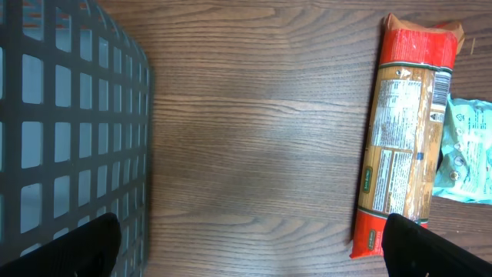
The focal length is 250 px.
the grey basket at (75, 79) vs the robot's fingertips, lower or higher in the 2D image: higher
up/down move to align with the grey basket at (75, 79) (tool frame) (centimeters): 3 up
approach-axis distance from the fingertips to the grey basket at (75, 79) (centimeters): 12
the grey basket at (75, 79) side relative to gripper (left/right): left
